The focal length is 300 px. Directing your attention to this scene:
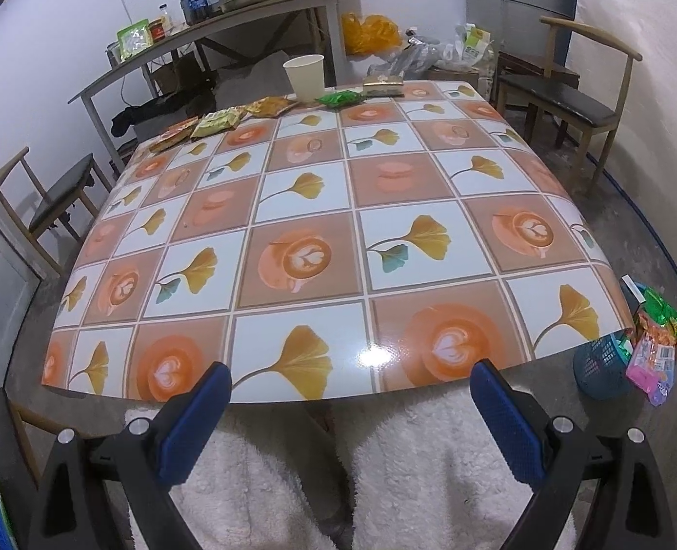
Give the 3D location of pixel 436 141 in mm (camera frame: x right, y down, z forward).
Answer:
(123, -170, 339)

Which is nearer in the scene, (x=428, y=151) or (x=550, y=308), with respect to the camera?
(x=550, y=308)

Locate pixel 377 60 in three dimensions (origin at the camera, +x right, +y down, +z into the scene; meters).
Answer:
(0.209, -1.234, 1.390)

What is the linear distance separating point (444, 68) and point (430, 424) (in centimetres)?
161.9

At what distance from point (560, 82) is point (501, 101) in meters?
0.328

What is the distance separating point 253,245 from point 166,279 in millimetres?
92

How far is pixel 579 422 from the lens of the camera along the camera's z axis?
1.523 feet

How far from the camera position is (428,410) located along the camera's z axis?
6.57 inches

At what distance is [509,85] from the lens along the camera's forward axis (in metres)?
0.735

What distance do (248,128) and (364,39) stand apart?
4.821 ft

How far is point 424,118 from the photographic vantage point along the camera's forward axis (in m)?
0.391

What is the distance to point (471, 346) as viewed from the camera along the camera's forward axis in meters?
0.171

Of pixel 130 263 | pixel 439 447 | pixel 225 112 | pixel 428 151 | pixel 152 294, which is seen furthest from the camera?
pixel 225 112

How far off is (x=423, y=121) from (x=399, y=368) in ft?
1.185

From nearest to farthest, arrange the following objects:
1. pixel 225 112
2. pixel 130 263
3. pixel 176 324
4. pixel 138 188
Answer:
1. pixel 176 324
2. pixel 130 263
3. pixel 138 188
4. pixel 225 112

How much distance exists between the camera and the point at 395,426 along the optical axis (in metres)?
0.173

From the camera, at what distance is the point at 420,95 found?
46.1 centimetres

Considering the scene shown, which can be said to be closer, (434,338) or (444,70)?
(434,338)

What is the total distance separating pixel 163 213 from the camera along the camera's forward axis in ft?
1.067

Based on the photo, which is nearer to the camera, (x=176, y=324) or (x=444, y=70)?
(x=176, y=324)

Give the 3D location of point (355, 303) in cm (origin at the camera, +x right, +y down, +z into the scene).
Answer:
(1.2, 1.9, 20.5)

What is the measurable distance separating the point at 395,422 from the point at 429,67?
1.579 m

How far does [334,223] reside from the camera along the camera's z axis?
0.854 feet
